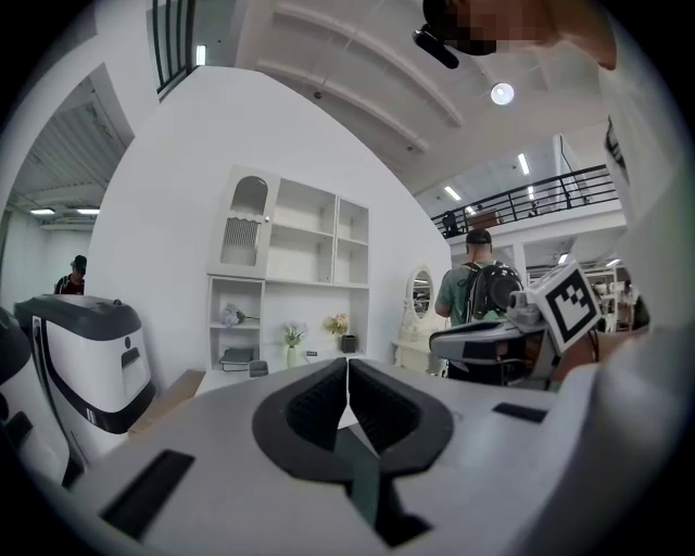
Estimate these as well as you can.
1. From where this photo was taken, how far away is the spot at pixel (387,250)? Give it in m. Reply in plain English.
Looking through the camera, the spot at pixel (387,250) is about 1.651 m away.
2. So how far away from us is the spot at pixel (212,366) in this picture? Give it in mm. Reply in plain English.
Along the camera's viewing axis, the spot at pixel (212,366) is 644 mm out.
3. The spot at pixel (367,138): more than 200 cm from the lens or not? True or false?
True
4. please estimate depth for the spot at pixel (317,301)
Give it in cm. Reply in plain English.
The estimated depth of the spot at pixel (317,301) from the camera is 123.4 cm.
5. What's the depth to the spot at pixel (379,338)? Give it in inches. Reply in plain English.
The spot at pixel (379,338) has a depth from the camera of 59.7 in.
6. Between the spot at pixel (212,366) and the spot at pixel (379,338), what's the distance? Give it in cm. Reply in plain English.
The estimated distance from the spot at pixel (379,338) to the spot at pixel (212,366) is 133.9 cm.
